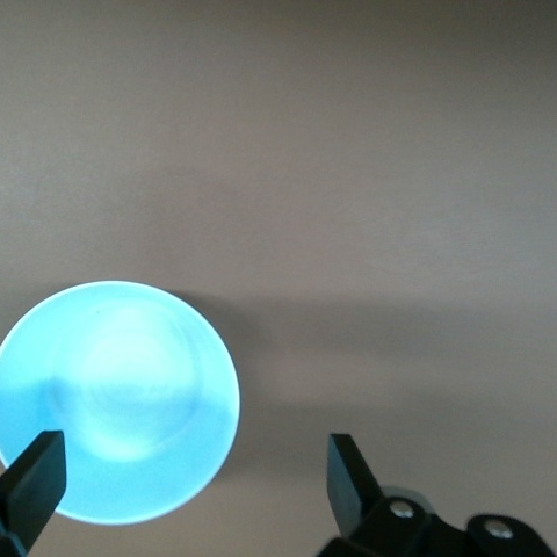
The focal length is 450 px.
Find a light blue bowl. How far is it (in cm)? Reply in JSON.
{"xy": [115, 364], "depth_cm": 25.4}
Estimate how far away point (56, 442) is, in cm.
14.2
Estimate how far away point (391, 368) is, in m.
0.273
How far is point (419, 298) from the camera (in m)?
0.272
